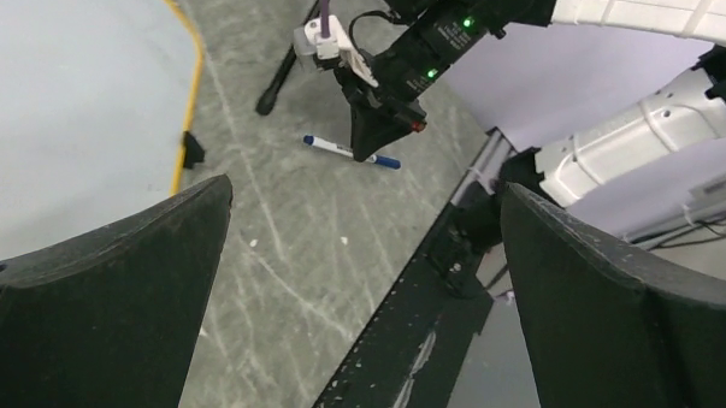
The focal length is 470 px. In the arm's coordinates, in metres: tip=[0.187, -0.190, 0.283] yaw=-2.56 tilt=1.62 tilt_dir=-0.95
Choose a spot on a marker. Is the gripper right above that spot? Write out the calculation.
Marker: pixel (311, 140)
Where the gripper would land: (108, 379)
Error right in the picture ≈ 0.112 m
Error up in the picture ≈ 0.266 m
Picture right, in the arm's axes = (cos(yaw), sin(yaw)) = (cos(-2.56), sin(-2.56)) = (-0.836, -0.549)
Picture up, in the arm's axes = (-sin(yaw), cos(yaw)) = (0.549, -0.836)
Move = error right · picture right + error up · picture up = 0.112 · (-0.836, -0.549) + 0.266 · (0.549, -0.836) = (0.052, -0.284) m
Target = tip + move = (0.187, -0.190) + (0.052, -0.284) = (0.239, -0.474) m
Distance to move = √(0.052² + (-0.284)²) = 0.289 m
Lined up (within 0.02 m)? 0.289 ≥ 0.02, so no
